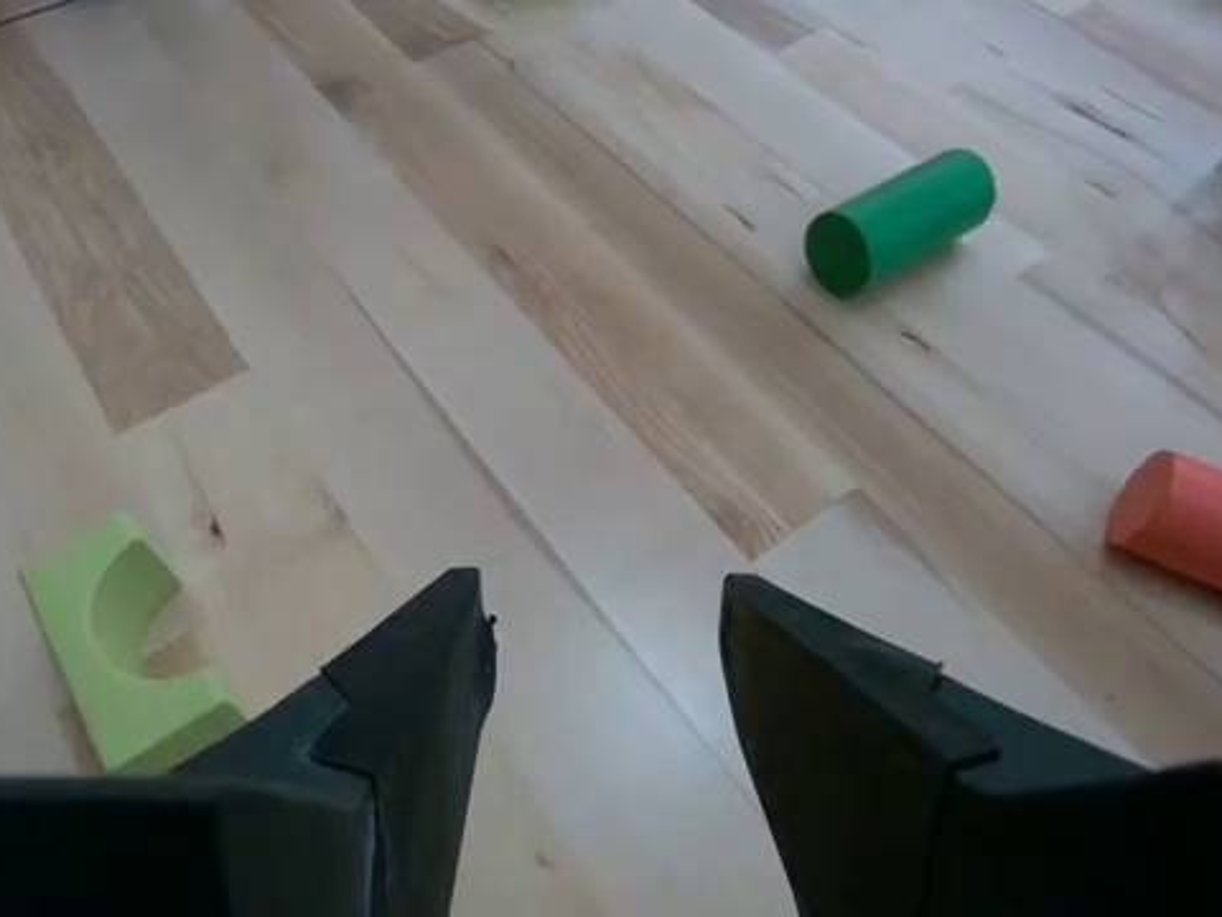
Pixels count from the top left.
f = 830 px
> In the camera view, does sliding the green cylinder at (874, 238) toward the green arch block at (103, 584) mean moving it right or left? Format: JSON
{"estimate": "left"}
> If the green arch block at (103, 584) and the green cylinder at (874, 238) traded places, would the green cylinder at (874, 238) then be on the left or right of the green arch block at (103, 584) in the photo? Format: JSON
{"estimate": "left"}
